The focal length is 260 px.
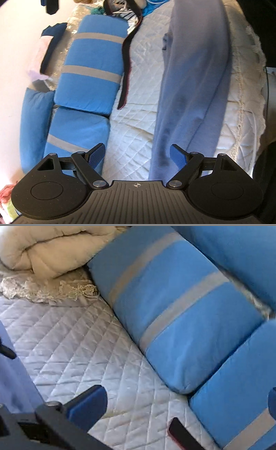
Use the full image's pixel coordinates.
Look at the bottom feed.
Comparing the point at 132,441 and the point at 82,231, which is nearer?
the point at 132,441

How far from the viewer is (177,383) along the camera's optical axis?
684mm

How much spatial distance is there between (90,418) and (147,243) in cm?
78.3

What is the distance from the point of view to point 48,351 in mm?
606

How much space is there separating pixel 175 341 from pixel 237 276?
0.288m

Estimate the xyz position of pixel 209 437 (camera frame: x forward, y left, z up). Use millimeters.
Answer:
(609, -176, -261)

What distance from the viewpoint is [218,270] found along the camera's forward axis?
770mm

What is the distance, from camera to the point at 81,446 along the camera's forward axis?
68 millimetres

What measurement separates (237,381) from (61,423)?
0.586m

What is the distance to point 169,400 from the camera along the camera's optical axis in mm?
658

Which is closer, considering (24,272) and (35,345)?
(35,345)

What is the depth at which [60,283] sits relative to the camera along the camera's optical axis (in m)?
0.841

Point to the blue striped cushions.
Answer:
(177, 315)

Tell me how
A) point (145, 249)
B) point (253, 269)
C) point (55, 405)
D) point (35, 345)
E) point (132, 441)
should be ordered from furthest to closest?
point (145, 249) → point (253, 269) → point (35, 345) → point (132, 441) → point (55, 405)

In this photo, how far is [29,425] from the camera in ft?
0.278

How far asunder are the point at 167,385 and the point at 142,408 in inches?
5.25

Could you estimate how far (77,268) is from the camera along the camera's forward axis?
0.900 m

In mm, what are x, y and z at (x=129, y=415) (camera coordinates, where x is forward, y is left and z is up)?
(562, 23, -173)
